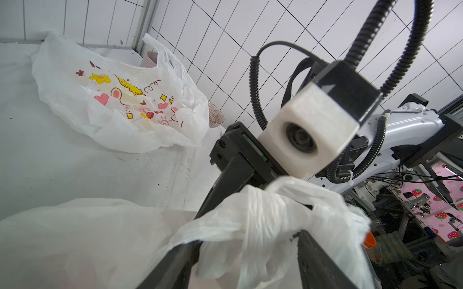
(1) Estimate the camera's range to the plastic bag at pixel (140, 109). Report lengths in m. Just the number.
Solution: 0.396
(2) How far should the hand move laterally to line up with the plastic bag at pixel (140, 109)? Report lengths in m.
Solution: 0.241 left
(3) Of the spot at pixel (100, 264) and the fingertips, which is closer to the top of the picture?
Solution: the fingertips
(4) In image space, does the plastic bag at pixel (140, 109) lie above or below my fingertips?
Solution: above
